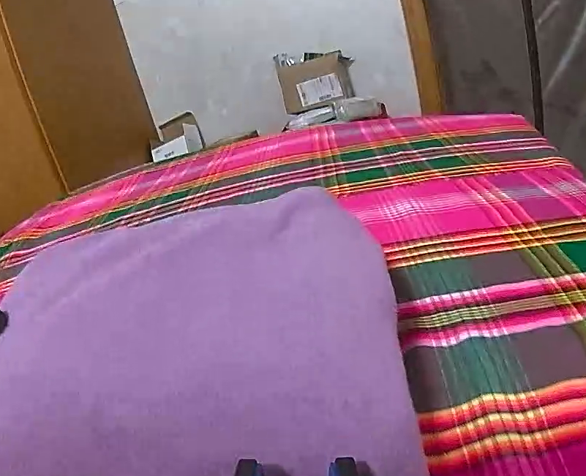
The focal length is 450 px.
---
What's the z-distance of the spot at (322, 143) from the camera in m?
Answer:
0.565
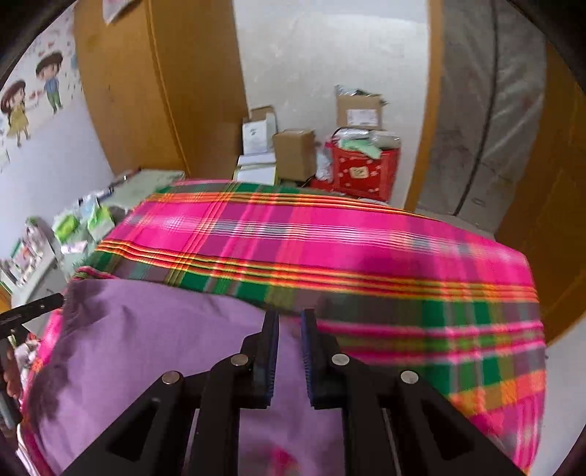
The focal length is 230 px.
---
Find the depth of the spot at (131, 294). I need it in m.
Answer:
0.229
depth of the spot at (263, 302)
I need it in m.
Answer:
0.232
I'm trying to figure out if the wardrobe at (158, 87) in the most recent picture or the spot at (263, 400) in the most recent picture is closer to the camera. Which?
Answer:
spot at (263, 400) in the most recent picture
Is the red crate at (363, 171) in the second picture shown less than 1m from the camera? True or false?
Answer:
True
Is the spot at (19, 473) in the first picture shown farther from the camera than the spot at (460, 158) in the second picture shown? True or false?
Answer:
False
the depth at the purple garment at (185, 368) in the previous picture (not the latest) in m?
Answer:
0.156
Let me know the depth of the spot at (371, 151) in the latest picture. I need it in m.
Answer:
0.771
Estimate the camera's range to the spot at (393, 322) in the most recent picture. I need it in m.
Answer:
0.204
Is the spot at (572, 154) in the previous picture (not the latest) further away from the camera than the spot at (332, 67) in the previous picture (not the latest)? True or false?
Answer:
True
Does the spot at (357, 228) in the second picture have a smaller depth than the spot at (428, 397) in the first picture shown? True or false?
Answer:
False
